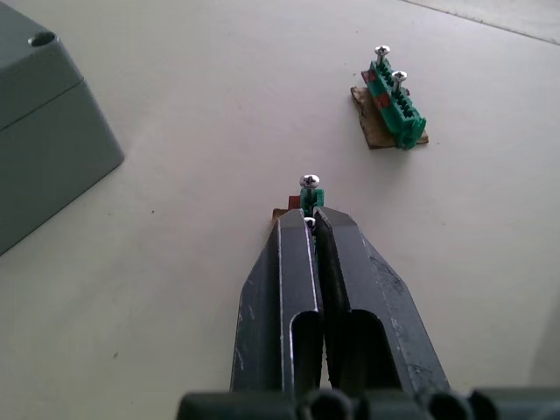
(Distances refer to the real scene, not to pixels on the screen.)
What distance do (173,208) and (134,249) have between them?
0.067ft

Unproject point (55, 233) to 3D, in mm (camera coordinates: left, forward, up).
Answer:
(85, 128, -10)

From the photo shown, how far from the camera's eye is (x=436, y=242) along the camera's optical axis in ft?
0.373

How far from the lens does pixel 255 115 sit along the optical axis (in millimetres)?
155

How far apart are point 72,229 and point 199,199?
0.050m

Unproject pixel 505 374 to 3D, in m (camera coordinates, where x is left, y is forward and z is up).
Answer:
(-0.061, 0.091, -0.045)

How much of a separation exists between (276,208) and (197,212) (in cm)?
2.9

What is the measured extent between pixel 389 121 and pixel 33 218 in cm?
14.5

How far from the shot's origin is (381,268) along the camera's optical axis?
6.9cm

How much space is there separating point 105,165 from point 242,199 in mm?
61

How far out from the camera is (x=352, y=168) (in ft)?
0.445

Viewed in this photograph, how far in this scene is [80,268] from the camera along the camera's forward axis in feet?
0.390

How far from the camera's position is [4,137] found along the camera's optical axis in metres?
0.104

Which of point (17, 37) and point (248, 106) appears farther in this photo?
point (248, 106)

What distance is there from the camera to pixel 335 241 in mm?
74

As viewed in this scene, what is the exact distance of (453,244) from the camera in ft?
0.372

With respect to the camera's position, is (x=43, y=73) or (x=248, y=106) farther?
(x=248, y=106)

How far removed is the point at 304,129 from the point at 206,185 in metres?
0.049

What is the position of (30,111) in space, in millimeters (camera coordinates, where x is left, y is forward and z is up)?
(79, 106, 30)

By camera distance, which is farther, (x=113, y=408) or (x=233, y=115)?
(x=233, y=115)

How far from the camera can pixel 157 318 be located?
0.346 feet
